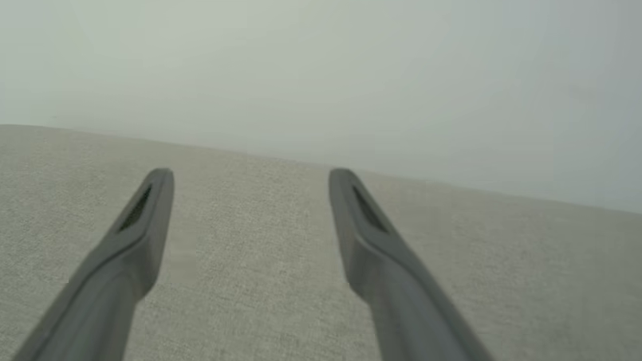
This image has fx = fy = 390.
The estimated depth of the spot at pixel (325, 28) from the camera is 555 millimeters.
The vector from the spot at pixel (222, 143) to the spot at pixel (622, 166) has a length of 579 millimeters.
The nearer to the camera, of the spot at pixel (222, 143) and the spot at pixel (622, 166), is the spot at pixel (622, 166).
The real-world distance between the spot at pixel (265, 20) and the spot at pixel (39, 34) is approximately 473 millimeters.
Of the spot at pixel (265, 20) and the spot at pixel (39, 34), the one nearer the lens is the spot at pixel (265, 20).
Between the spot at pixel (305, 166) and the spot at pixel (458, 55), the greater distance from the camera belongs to the spot at pixel (458, 55).
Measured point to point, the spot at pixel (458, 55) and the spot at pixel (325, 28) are 180 millimeters apart.
